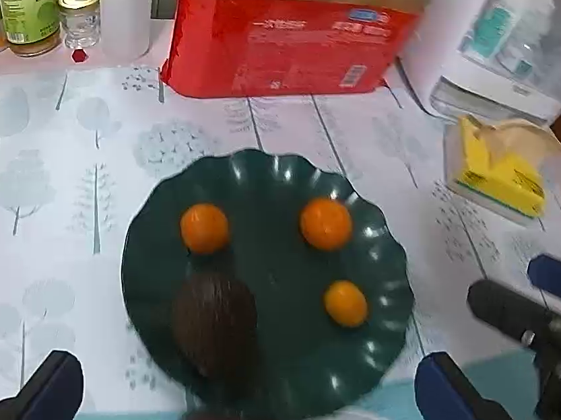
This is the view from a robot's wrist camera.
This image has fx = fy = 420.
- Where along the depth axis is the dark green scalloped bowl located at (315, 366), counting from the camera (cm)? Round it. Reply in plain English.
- Roughly 31 centimetres from the viewpoint.
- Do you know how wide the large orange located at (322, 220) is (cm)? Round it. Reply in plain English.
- 5 centimetres, roughly.
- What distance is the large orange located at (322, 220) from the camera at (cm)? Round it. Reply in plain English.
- 35 centimetres from the camera.
